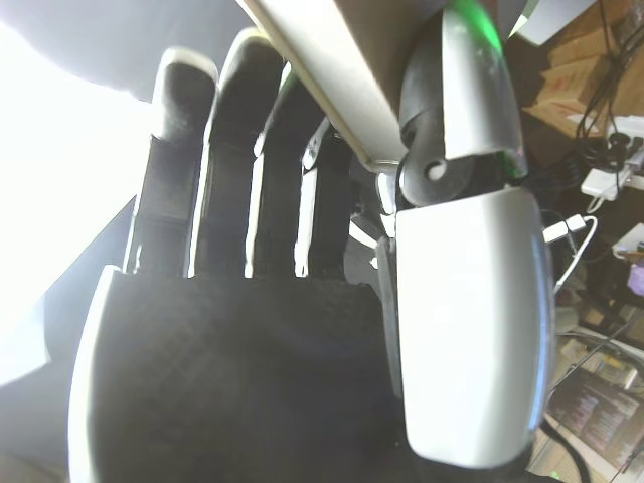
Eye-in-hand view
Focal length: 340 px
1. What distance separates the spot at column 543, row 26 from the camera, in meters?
That's 0.615 meters.
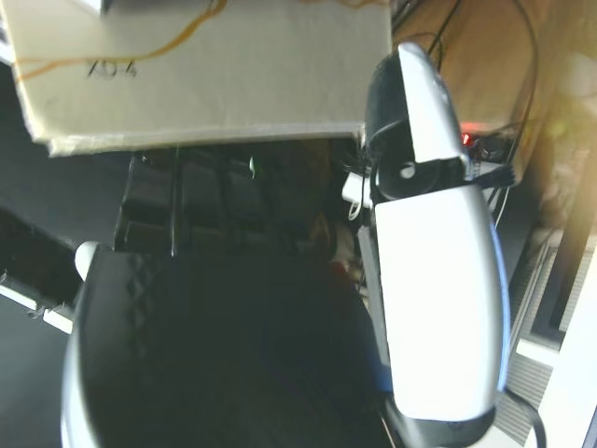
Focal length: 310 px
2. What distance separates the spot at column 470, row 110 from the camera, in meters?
That's 0.494 meters.
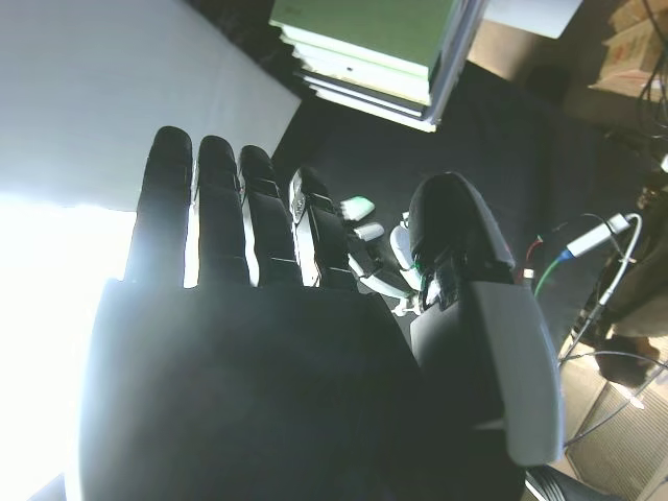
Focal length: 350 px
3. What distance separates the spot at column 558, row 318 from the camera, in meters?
That's 1.024 meters.
